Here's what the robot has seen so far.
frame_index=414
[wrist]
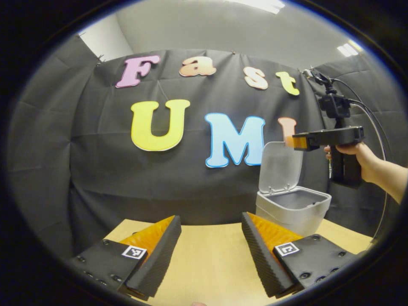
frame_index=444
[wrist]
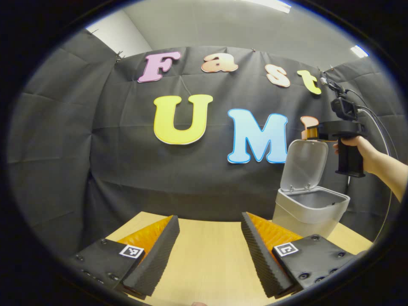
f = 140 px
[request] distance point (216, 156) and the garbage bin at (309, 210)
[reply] 20.2 in
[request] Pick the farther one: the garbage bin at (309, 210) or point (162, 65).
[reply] Point (162, 65)
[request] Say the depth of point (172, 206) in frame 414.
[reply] 25.8 in
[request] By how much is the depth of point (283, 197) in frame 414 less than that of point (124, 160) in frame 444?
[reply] 10.0 in
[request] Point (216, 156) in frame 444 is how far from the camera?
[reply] 26.8 in
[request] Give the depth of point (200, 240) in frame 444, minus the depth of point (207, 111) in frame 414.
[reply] -8.7 in
